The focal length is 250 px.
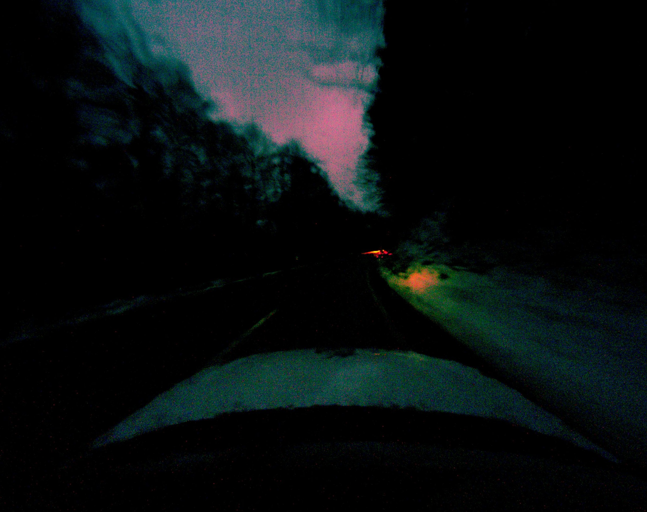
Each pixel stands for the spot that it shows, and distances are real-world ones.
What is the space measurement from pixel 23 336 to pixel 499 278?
38.0ft

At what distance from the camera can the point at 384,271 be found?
16447 millimetres

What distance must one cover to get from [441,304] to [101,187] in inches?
600

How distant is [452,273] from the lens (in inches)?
374

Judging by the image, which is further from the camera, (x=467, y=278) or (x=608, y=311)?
(x=467, y=278)

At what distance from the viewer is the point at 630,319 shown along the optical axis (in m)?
3.61

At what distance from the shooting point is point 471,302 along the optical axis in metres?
6.35

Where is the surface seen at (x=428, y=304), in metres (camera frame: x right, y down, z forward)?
(2.82, 1.26, 6.70)

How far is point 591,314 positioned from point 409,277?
21.1 ft

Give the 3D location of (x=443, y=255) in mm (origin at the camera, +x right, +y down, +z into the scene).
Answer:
(4552, -17, 9461)

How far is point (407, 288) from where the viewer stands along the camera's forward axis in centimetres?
947

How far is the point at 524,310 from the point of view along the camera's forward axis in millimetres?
4976

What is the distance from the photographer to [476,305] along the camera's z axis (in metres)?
5.96

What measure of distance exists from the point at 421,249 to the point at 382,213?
21.2 meters

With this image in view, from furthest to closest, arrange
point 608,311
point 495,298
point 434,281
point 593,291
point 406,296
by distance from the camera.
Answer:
1. point 434,281
2. point 406,296
3. point 495,298
4. point 593,291
5. point 608,311

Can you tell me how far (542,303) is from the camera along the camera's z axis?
4.99 m

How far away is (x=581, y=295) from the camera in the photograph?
480cm

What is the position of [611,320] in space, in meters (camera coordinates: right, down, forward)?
(4.38, 0.96, 3.71)

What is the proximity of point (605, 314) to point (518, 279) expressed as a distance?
10.0ft

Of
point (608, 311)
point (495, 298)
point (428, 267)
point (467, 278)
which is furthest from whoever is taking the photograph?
point (428, 267)

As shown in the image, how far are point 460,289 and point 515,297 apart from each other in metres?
2.11

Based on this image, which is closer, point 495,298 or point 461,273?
point 495,298

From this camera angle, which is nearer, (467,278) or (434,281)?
(467,278)
